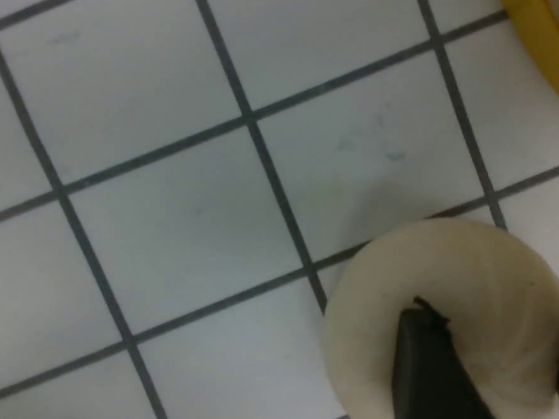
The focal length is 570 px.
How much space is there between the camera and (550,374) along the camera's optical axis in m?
0.112

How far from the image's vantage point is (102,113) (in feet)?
0.435

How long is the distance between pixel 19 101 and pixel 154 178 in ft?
0.114

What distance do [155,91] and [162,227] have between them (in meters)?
0.032

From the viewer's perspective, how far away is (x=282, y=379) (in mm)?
143

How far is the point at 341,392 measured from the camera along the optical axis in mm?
123

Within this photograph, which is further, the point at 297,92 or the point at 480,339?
the point at 297,92

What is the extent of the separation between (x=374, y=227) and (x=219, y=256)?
3.8 cm

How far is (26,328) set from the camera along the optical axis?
0.138m

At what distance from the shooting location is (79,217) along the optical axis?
5.34 inches

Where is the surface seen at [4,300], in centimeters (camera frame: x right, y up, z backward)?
(-6.6, -2.2, -13.7)

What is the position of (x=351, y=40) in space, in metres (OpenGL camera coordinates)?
(0.017, 0.040, -0.134)

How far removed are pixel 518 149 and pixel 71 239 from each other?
0.360ft

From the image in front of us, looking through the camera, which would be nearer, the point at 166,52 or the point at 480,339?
the point at 480,339

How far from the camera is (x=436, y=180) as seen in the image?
5.47 inches

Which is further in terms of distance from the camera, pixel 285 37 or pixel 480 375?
pixel 285 37

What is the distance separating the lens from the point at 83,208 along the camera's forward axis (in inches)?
5.33

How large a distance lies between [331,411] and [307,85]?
8.1 cm

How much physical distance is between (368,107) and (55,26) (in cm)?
7.4

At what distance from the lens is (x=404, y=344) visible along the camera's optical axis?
105mm

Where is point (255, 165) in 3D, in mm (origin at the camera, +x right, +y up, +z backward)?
(-6, 11, -136)
